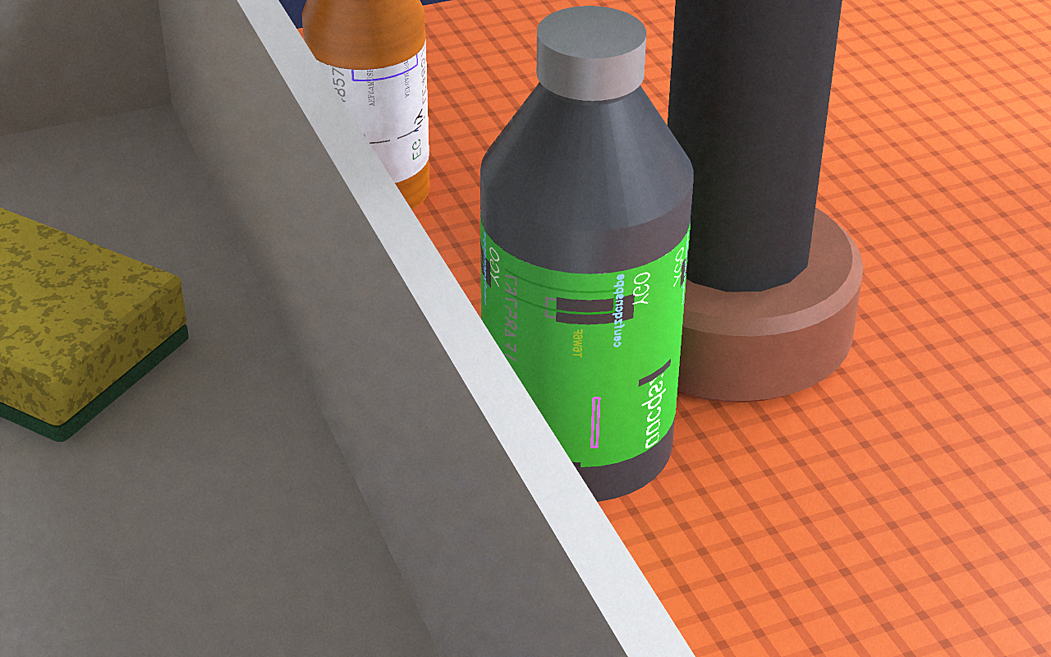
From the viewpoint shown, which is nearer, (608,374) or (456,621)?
(456,621)

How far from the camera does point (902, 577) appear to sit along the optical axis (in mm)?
528

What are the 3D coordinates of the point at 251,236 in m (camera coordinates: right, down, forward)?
(-0.097, -0.032, 0.630)

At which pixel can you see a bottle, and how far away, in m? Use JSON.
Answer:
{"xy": [590, 249], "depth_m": 0.494}

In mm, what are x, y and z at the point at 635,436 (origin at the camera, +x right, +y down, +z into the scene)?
(33, 33, 542)

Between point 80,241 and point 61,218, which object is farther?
point 61,218

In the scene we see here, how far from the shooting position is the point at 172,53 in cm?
70.3

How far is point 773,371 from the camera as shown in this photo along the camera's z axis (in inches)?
22.82

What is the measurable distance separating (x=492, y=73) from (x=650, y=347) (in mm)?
270

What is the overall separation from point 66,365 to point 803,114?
0.242 m

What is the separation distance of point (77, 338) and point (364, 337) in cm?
12.0

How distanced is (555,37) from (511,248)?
0.061 meters

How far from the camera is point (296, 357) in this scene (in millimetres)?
603

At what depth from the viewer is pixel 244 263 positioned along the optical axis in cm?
64.7

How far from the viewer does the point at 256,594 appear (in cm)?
51.7

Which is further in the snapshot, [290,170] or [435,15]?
[435,15]

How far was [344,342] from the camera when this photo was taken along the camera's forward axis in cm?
52.4

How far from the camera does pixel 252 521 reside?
540mm
